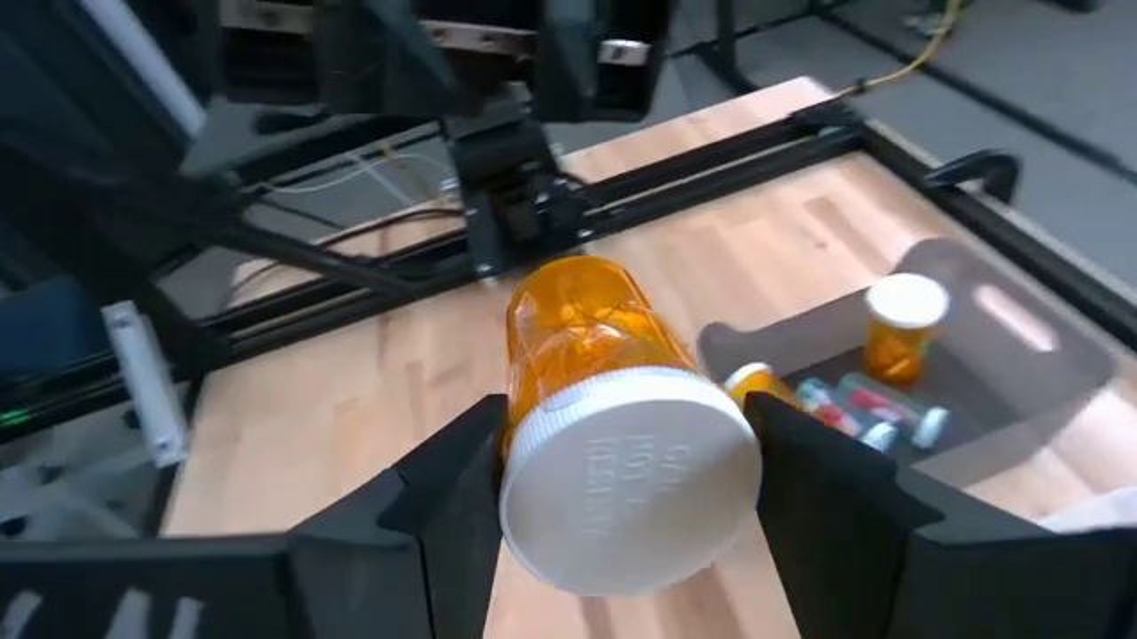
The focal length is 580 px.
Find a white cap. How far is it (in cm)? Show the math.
Location: (633, 464)
Endpoints: (503, 481), (759, 481)
Size in pixels = 759 - 503 = 256 px
Physical size ≈ 4.1 cm
Distance = focal length × physical size / size in pixels = 580 × 4.1 / 256 = 9.3 cm
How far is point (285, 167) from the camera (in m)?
0.84
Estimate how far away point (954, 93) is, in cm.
216.9
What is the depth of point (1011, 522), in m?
0.06
